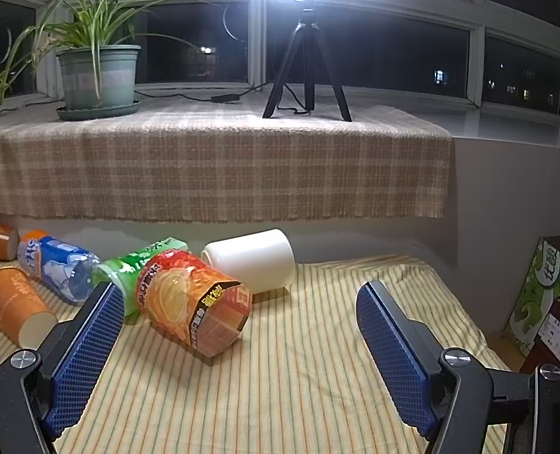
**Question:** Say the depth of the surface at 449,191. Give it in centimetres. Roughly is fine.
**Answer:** 51 centimetres

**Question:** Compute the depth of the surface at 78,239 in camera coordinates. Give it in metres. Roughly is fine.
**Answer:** 0.46 metres

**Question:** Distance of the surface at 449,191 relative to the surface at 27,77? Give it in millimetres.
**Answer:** 1213 millimetres

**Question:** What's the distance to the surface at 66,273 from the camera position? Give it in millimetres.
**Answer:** 344 millimetres

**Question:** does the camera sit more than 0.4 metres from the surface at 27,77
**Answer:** yep

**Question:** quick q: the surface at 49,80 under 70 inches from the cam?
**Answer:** yep

